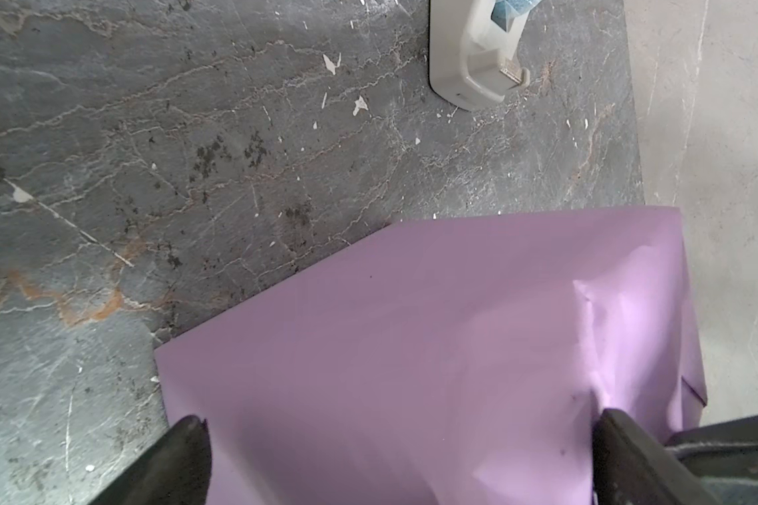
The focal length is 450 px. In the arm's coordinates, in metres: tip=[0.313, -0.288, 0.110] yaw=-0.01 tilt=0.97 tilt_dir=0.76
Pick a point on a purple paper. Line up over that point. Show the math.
Purple paper: pixel (399, 390)
Where the gripper would land: (397, 446)
Offset right in the image ≈ -0.006 m
Offset up in the image ≈ 0.013 m
Image right, in the arm's axes = (cos(yaw), sin(yaw)) = (cos(-0.01), sin(-0.01)) = (1.000, -0.010)
Image up, in the arm's axes = (-sin(yaw), cos(yaw)) = (0.010, 1.000)
Move = offset right * image right + offset up * image up = -0.006 * (1.000, -0.010) + 0.013 * (0.010, 1.000) = (-0.006, 0.013) m
New position = tip + move = (0.313, -0.288) + (-0.006, 0.013) = (0.307, -0.275) m
Distance to move = sqrt((-0.006)^2 + 0.013^2) = 0.014 m
Already lined up (within 0.02 m)? 0.014 < 0.02, so yes
